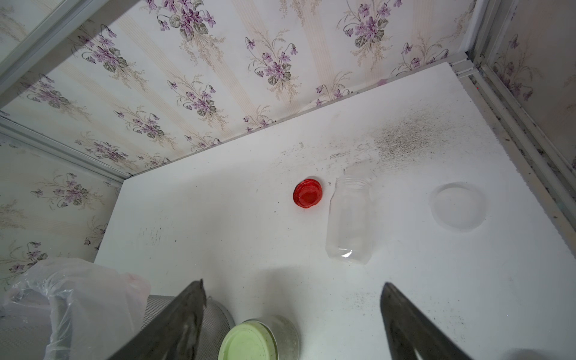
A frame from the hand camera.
**Question:** Once the picture is rotated 180 degrees, which would have the larger top-origin y pixel value, the pale green lid at [249, 343] or the red lid at [307, 195]?
**Answer:** The red lid

**Question:** If the items were numbered upward starting from the bottom of the picture, which of the red lid at [307, 195] or the pale green lid at [249, 343] gets the larger number?
**Answer:** The red lid

**Question:** When rendering a z-buffer whose values increase with distance from the camera, which has the larger value, the red lid at [307, 195] or the pale green lid at [249, 343]?
**Answer:** The red lid

**Question:** If the lens is focused on the pale green lid at [249, 343], should I tell the photographer to turn the focus farther or nearer to sharpen the red lid at [307, 195]?
**Answer:** Farther

